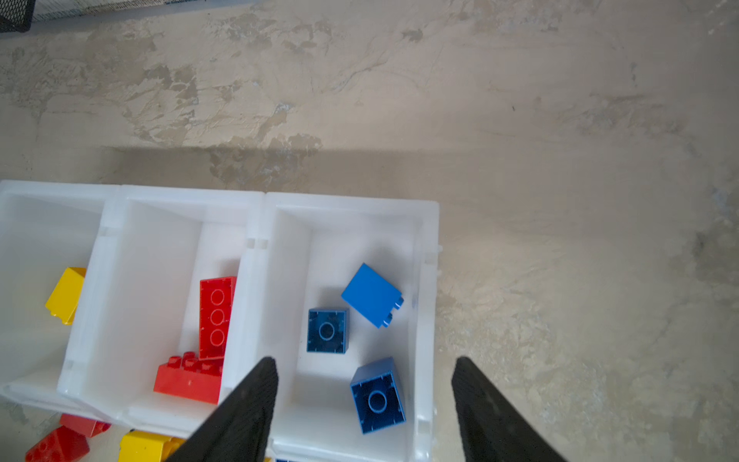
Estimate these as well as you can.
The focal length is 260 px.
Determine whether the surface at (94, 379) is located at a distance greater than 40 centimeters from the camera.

no

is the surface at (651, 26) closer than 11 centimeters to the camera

no

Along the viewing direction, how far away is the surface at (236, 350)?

16.8 centimeters

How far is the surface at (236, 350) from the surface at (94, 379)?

12.1 centimeters

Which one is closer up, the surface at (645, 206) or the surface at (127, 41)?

the surface at (645, 206)

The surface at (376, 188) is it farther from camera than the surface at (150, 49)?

no

